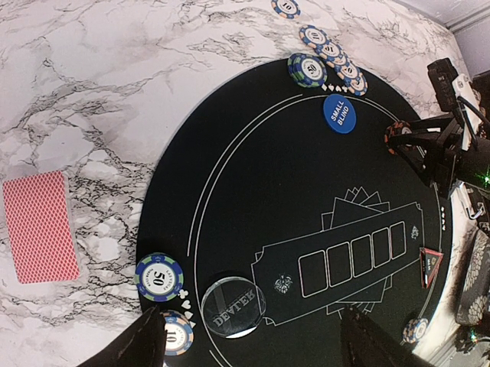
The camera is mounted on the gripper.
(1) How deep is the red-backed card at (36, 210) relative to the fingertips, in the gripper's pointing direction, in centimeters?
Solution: The red-backed card at (36, 210) lies ahead of the gripper tips, along the gripper axis, by 7.6 cm.
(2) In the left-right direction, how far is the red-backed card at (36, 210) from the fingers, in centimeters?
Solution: Measured left/right from the fingertips, the red-backed card at (36, 210) sits 17.6 cm left.
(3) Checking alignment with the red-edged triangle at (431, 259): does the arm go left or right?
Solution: To center on the red-edged triangle at (431, 259), the arm must translate right.
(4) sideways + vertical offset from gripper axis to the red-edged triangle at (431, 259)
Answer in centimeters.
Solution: The sideways and vertical offset from the gripper's axis to the red-edged triangle at (431, 259) is 27.9 cm right and 14.6 cm down.
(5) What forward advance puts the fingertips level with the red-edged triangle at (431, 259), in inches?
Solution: The gripper's remaining advance to be level with the red-edged triangle at (431, 259) is 7.3 in.
